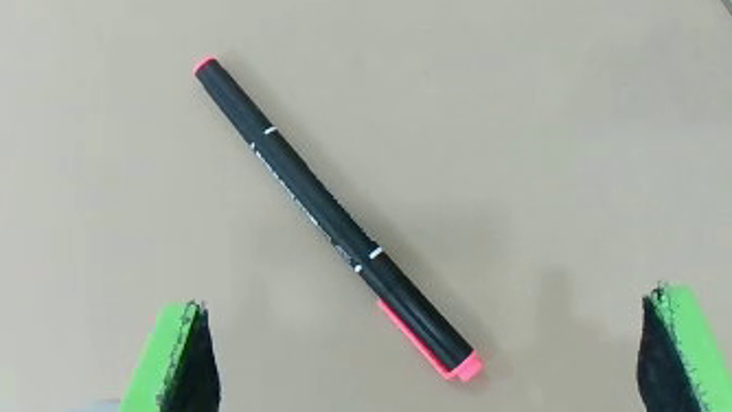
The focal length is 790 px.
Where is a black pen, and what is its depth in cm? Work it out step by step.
Location: (408, 307)
Edge pixels: (196, 68), (471, 378)
Size in the image = sqrt((471 - 196)^2 + (378 - 68)^2) = 414 px
Actual size ≈ 13.2 cm
Depth = focal length * actual size / size in the image = 790 * 13.2 / 414 = 25.2 cm
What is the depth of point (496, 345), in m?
0.239
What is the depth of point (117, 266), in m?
0.261
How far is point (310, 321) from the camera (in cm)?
24.8
